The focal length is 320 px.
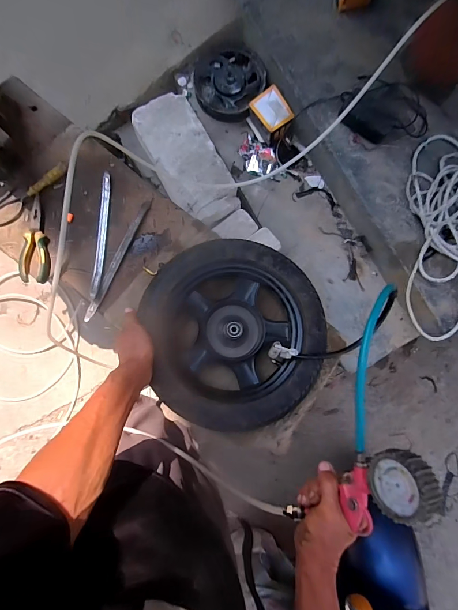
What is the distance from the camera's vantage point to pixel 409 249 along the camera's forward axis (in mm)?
1069

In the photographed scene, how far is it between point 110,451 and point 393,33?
59.33 inches

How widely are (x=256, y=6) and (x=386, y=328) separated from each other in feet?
4.079

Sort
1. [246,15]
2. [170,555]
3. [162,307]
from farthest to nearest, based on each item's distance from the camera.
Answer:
[246,15], [162,307], [170,555]

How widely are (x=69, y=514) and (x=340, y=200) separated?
1202 millimetres

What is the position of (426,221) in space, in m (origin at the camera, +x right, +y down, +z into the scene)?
(0.647, -0.273, 1.051)

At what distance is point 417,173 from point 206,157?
2.335 ft

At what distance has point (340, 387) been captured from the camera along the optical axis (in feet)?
4.555

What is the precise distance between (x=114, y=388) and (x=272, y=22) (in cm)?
135.2

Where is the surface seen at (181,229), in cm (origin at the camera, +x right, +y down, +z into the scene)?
(-10.5, -16.7, 71.3)

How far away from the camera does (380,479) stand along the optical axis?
371 millimetres

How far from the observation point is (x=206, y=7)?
3.799ft

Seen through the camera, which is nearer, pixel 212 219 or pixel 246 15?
pixel 212 219

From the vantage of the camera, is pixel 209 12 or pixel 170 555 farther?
pixel 209 12

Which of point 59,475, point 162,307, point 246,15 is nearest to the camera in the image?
point 59,475

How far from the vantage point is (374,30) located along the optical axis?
1.126 meters

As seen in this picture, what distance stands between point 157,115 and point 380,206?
81.1 cm

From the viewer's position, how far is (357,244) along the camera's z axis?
118.8cm

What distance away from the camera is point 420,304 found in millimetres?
1067

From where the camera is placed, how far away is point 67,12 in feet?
3.995

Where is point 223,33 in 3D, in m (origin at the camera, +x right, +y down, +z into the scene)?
(-0.020, -0.993, 1.171)

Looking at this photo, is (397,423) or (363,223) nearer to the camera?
(363,223)

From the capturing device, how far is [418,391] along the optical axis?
1.395 meters
